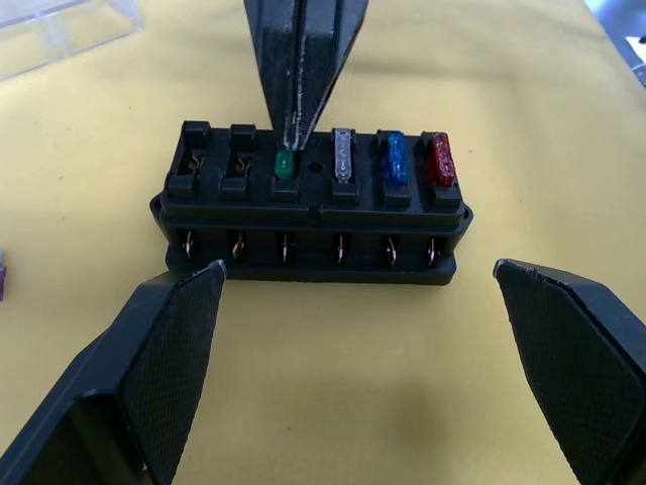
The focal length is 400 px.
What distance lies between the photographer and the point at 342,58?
0.334 ft

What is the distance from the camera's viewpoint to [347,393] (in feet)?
0.366

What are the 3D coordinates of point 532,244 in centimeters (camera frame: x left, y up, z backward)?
(-7.7, -0.2, -14.5)

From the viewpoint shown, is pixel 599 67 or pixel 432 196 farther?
pixel 599 67

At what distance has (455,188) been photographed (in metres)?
0.118

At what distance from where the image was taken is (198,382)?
0.084 metres

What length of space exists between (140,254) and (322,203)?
6.8 centimetres

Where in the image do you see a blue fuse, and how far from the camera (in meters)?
(393,161), 0.119 meters

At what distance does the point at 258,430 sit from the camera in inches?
4.13

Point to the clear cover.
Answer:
(64, 28)

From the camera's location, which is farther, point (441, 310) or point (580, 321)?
point (441, 310)

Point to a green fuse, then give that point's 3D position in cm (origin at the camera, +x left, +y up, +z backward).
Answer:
(285, 165), at (1.1, 2.1, -11.4)

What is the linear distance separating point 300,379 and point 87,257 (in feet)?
0.275

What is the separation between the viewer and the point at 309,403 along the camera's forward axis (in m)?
0.110

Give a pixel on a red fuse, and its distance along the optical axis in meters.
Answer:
[441,158], 0.120 meters

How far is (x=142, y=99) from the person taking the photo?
0.183 m

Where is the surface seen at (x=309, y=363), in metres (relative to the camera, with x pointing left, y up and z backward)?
(0.004, -0.037, -0.116)

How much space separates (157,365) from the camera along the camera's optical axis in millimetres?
66

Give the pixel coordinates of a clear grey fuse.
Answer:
(343, 161)

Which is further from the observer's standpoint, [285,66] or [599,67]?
[599,67]

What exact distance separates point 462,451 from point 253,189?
0.092 metres

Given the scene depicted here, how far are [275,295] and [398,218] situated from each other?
0.153 feet
